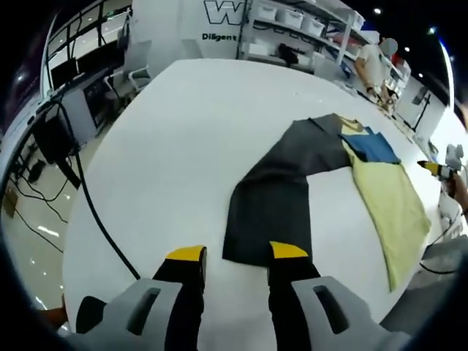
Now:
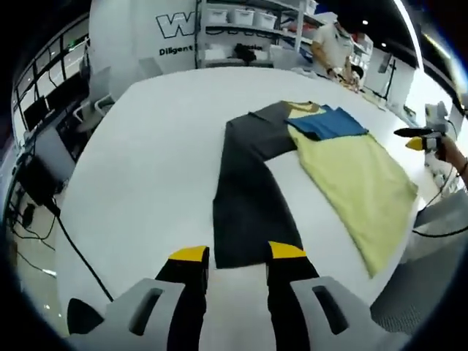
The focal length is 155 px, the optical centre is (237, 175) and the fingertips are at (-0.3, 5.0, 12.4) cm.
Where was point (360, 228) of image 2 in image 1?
[390, 246]
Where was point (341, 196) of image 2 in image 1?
[381, 215]
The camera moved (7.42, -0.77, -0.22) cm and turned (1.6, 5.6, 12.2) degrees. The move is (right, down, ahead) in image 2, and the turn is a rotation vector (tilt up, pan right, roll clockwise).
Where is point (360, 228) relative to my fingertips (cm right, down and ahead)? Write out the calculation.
Same point in image 1: (390, 246)
Lens distortion: too large to triangulate
Depth: about 15.1 cm
Right of the camera: about 16.7 cm
Down from the camera: about 7.2 cm
From the fingertips = (right, down, depth) - fingertips = (16.7, 7.2, 15.1) - (-0.3, 5.0, 12.4) = (17.0, 2.2, 2.7) cm
Between the fingers? no
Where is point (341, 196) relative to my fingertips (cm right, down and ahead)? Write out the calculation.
Same point in image 1: (381, 215)
Lens distortion: too large to triangulate
Depth: about 18.7 cm
Right of the camera: about 15.1 cm
Down from the camera: about 3.0 cm
From the fingertips = (right, down, depth) - fingertips = (15.1, 3.0, 18.7) - (-0.3, 5.0, 12.4) = (15.4, -2.0, 6.3) cm
Between the fingers? no
